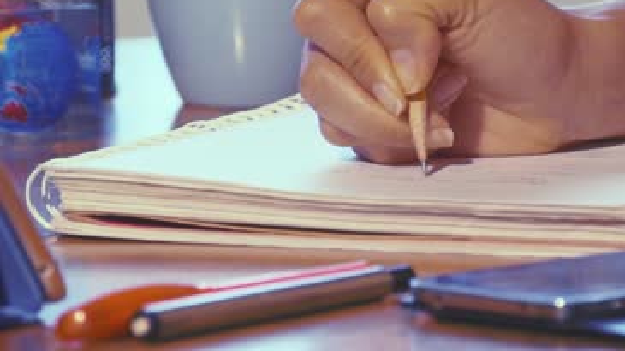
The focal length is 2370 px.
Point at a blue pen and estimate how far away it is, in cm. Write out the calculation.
Position in the image: (267, 303)
Endpoints: (130, 327), (411, 276)
Size in the image = sqrt((411 - 130)^2 + (327 - 276)^2) = 286 px
Real size: about 8.8 cm
Distance = focal length * real size / size in the image = 2370 * 8.8 / 286 = 72.9 cm
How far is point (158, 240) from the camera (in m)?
0.87
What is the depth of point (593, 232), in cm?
81.7
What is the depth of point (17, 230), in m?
0.70
